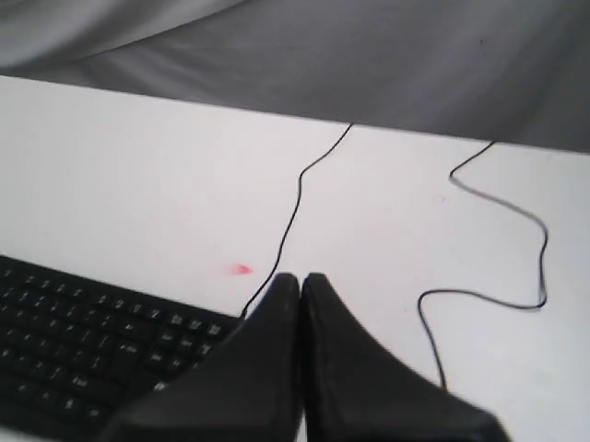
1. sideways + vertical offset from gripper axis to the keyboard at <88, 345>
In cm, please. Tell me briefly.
Move 18.2cm to the left and 19.0cm down.
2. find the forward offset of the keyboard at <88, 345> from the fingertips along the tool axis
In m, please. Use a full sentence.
The forward offset of the keyboard at <88, 345> from the gripper's fingertips along the tool axis is 0.241m.
